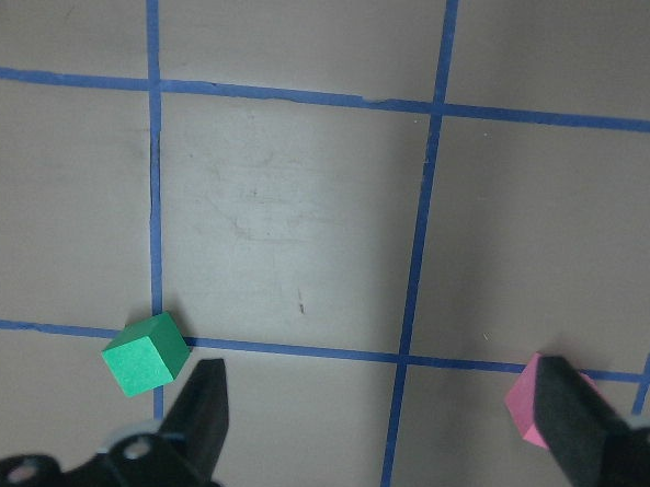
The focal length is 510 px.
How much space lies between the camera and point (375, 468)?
1.762 ft

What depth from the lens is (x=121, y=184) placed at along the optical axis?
1.522 ft

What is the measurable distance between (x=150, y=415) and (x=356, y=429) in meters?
0.212

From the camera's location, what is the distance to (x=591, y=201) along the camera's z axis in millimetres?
447

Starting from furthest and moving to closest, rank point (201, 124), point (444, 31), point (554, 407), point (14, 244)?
point (14, 244) > point (201, 124) > point (444, 31) > point (554, 407)

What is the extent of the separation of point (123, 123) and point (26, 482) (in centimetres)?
40.6

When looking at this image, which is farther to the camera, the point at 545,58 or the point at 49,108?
the point at 49,108

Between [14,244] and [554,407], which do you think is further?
[14,244]

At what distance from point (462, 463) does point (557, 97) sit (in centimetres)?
37.2

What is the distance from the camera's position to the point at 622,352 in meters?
0.487

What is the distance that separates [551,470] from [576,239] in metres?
0.252

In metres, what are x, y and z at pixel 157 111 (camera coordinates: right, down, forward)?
(-0.144, -0.114, 0.445)

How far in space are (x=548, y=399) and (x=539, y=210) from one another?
0.353 m

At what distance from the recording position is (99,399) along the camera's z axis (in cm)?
52.8

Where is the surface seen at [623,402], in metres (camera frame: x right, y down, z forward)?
(0.298, 0.159, 0.501)

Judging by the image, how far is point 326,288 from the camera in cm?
48.2

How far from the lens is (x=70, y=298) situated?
0.498 m

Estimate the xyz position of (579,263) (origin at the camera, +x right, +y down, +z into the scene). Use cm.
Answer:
(23.4, 1.8, 46.3)

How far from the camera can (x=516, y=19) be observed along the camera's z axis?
0.409 meters

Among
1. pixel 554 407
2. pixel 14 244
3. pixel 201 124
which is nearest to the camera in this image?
pixel 554 407

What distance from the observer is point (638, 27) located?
406 mm

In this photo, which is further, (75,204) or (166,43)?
(75,204)

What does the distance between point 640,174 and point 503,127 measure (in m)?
0.130
